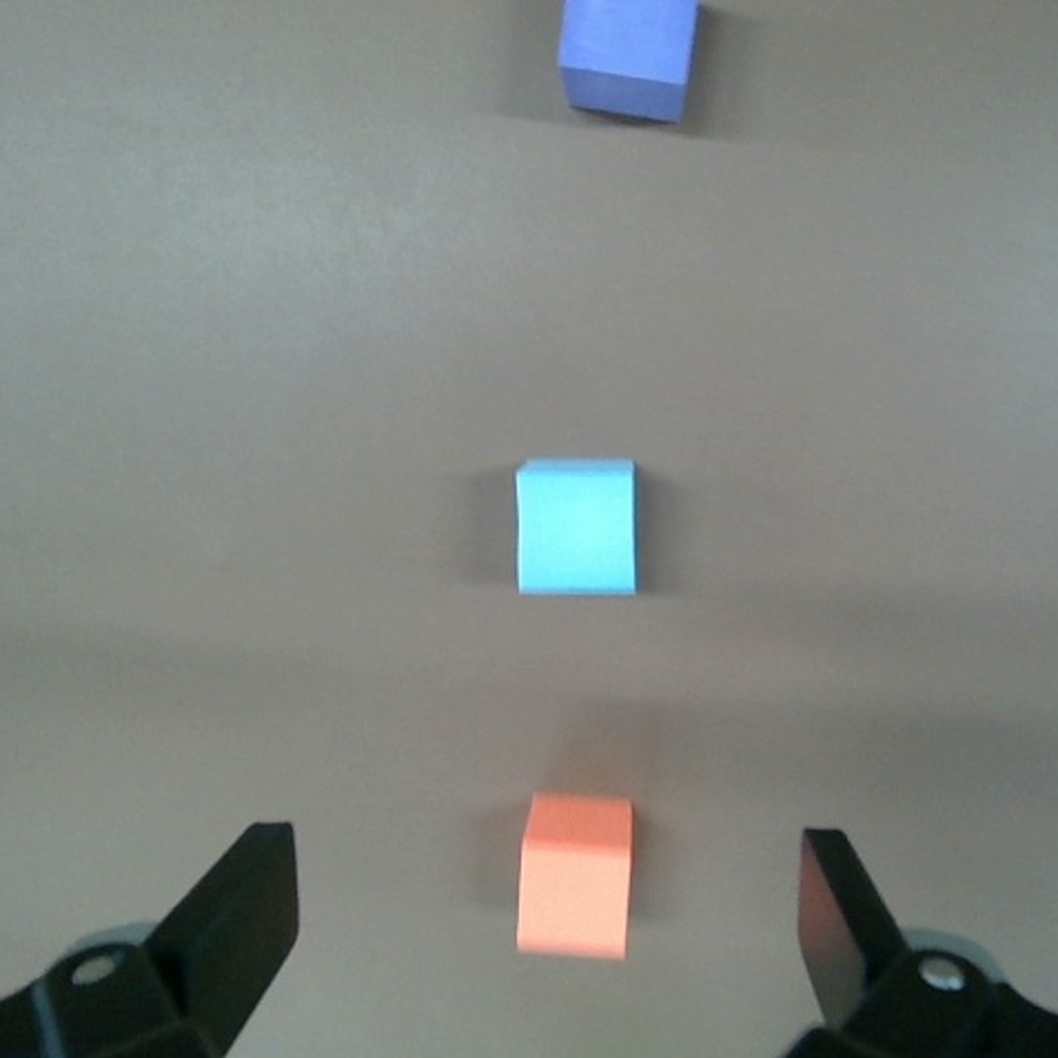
Query: Considering the gripper fingers open to 0.1 m, is the orange block at x=577, y=877 narrow enough to fit between them?
A. Yes
B. No
Result: A
Query: Starting from the blue block at x=575, y=526, which way in the image do you go to reach the purple block at x=626, y=54: up or down?
A. down
B. up
Result: B
Query: What 3D move in camera directions (left/right, up/down, forward/back) takes the purple block at x=626, y=54 to the position of the orange block at x=577, y=877?
A. 0.026 m left; 0.407 m up; 0.080 m forward
B. 0.026 m right; 0.407 m up; 0.080 m forward
C. 0.026 m right; 0.407 m down; 0.080 m forward
D. 0.026 m left; 0.407 m down; 0.080 m forward
Result: D
